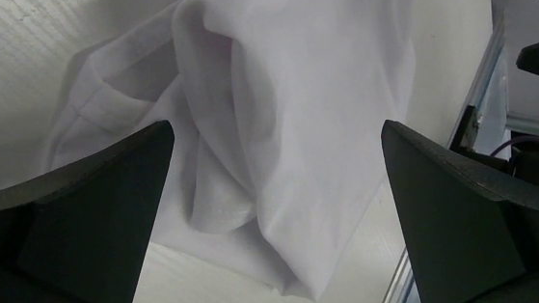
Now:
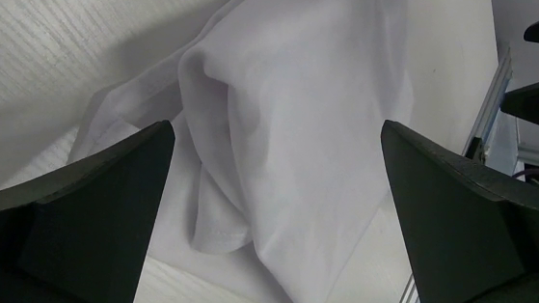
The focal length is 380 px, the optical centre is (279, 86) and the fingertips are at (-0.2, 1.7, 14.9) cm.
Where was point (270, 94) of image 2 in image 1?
[276, 54]
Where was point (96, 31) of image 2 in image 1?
out of view
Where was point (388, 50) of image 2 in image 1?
[393, 11]
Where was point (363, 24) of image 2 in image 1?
out of view
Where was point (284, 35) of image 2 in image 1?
out of view
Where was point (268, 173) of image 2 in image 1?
[273, 143]
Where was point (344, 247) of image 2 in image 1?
[350, 220]
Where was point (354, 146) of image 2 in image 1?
[360, 114]
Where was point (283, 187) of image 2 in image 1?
[289, 159]
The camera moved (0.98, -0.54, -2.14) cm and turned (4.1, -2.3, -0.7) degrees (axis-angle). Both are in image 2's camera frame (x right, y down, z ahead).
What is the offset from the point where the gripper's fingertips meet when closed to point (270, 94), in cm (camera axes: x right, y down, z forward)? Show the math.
In image 1: (276, 54)
Lens distortion: small
Without the rotation = (276, 54) rotated by (-4.1, 2.3, 0.7) degrees = (291, 81)
Disparity in x = 291 - 270 = 21 px
Pixels from centre = 291 - 279 = 12 px
Depth = (focal length × move right - pixels from centre × move ahead) / disparity = (380 × 0.98 - 12 × (-2.14)) / 21 = (372.4 - (-25.68)) / 21 = 398.08 / 21 = 19.0 cm
Right of the camera = (x - centre x) × depth / focal length = (270 - 279) × 19.0 / 380 = -0.5 cm
Down from the camera = (y - centre y) × depth / focal length = (94 - 86) × 19.0 / 380 = 0.4 cm
Offset = (right, down, depth) - fingertips = (-0.5, 0.4, 19.0) - (-0.2, 1.7, 14.9) = (-0.3, -1.3, 4.1) cm
Between the fingers? no
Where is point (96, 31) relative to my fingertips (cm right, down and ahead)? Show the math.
In image 1: out of view, so can't triangulate
Depth by eye ≈ 15.9 cm
Right of the camera = (x - centre x) × depth / focal length = (96 - 279) × 15.9 / 380 = -7.7 cm
Down from the camera = (y - centre y) × depth / focal length = (31 - 86) × 15.9 / 380 = -2.3 cm
Offset = (right, down, depth) - fingertips = (-7.7, -2.3, 15.9) - (-0.2, 1.7, 14.9) = (-7.5, -4.0, 1.0) cm
Between the fingers? no
